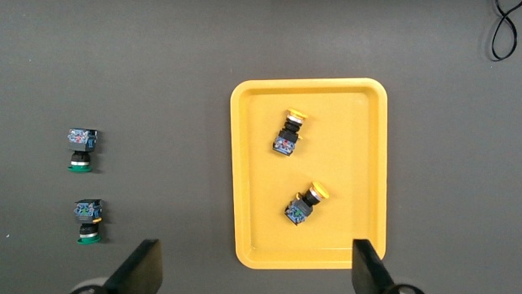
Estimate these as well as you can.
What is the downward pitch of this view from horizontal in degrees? 81
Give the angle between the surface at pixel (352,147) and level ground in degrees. 0
